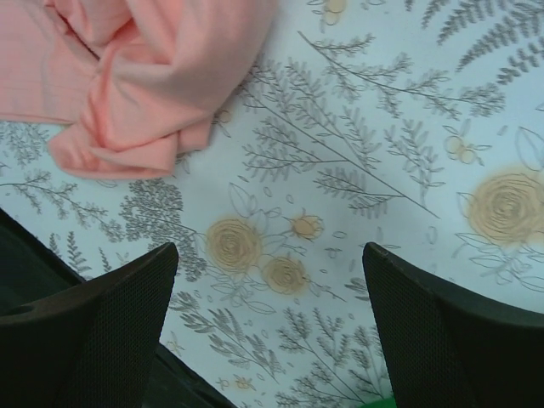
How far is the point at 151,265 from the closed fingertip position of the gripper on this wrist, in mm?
52

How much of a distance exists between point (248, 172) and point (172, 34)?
92 millimetres

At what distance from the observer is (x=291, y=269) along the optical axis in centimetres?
22.8

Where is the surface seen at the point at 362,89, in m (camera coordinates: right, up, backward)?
(0.053, 0.069, -0.195)

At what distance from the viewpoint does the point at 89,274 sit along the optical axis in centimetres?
27.2

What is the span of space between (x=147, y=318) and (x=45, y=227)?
21.7 centimetres

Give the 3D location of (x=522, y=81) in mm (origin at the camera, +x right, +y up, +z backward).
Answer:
(133, 67, -175)

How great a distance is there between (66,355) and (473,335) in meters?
0.085

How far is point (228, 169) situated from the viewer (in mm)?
225

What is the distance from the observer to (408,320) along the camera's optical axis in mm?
100

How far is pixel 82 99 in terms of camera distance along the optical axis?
0.767 feet

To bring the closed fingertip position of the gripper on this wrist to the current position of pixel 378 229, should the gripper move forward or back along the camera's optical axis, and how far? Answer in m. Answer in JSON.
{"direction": "forward", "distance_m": 0.059}

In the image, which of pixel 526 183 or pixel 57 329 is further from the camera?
pixel 526 183

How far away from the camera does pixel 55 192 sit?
265 mm

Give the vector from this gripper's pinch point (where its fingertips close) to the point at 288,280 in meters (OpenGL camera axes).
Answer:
(0.013, -0.031, -0.080)

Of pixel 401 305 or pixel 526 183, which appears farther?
pixel 526 183

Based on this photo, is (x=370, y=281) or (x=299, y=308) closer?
(x=370, y=281)

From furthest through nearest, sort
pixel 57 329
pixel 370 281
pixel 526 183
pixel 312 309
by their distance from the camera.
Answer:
1. pixel 312 309
2. pixel 526 183
3. pixel 370 281
4. pixel 57 329

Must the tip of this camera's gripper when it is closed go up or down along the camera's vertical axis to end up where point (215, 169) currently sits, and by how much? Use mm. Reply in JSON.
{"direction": "up", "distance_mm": 45}

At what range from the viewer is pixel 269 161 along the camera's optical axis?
0.217 meters

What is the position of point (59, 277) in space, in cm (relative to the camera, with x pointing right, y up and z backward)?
(-18.2, -6.0, -28.3)

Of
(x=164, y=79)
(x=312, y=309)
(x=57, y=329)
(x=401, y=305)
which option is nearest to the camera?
(x=57, y=329)

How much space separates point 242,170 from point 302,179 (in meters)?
0.040

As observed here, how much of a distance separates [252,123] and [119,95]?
8.2 cm

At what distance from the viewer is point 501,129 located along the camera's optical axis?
7.15 inches

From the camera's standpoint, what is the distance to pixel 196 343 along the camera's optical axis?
259mm

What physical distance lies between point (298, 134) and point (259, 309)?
0.411 ft
